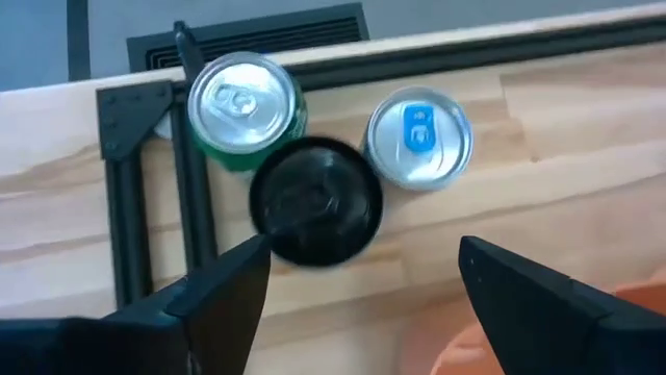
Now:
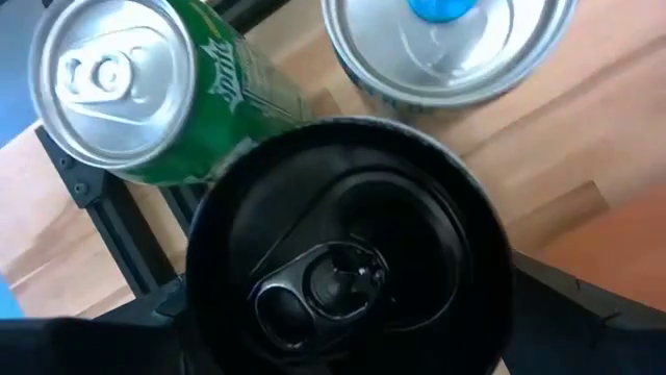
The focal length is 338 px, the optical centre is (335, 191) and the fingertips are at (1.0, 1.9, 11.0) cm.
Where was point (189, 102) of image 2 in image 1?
[279, 135]
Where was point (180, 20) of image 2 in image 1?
[292, 93]
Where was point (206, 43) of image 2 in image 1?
[297, 109]
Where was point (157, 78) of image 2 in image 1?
[264, 114]
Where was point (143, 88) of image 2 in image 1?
[255, 116]
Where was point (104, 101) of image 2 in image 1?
[230, 113]
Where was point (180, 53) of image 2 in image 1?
[284, 109]
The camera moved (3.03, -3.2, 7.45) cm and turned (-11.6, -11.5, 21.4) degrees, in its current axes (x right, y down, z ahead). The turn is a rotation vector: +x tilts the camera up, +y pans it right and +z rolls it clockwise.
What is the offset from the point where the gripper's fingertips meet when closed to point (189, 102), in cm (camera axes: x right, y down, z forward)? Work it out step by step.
In image 1: (279, 135)
Lens distortion: small
Corrected for the turn = (279, 135) rotated by (11.6, 11.5, -21.4) degrees = (315, 77)
Shift in x = 315 - 189 = 126 px
Pixels from centre = 315 - 335 = -20 px
Depth = (focal length · move right - pixels from centre · move ahead) / shift = (338 · 3.03 - (-20) · 7.45) / 126 = (1024.14 - (-149)) / 126 = 1173.14 / 126 = 9.3 cm
Right of the camera = (x - centre x) · depth / focal length = (189 - 335) · 9.3 / 338 = -4.0 cm
Down from the camera = (y - centre y) · depth / focal length = (102 - 191) · 9.3 / 338 = -2.4 cm
From the fingertips = (right, down, depth) - fingertips = (-4.0, -2.4, 9.3) - (1.0, 1.9, 11.0) = (-5.0, -4.3, -1.7) cm
Would closing now pinch that exact spot? no
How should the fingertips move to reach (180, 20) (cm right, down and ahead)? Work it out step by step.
In image 1: (292, 93)
Lens distortion: small
Corrected for the turn = (292, 93) rotated by (11.6, 11.5, -21.4) degrees = (310, 29)
Shift in x = 310 - 180 = 130 px
Pixels from centre = 310 - 335 = -25 px
Depth = (focal length · move right - pixels from centre · move ahead) / shift = (338 · 3.03 - (-25) · 7.45) / 130 = (1024.14 - (-186.25)) / 130 = 1210.39 / 130 = 9.3 cm
Right of the camera = (x - centre x) · depth / focal length = (180 - 335) · 9.3 / 338 = -4.3 cm
Down from the camera = (y - centre y) · depth / focal length = (20 - 191) · 9.3 / 338 = -4.7 cm
From the fingertips = (right, down, depth) - fingertips = (-4.3, -4.7, 9.3) - (1.0, 1.9, 11.0) = (-5.3, -6.6, -1.7) cm
Would closing now pinch that exact spot? no
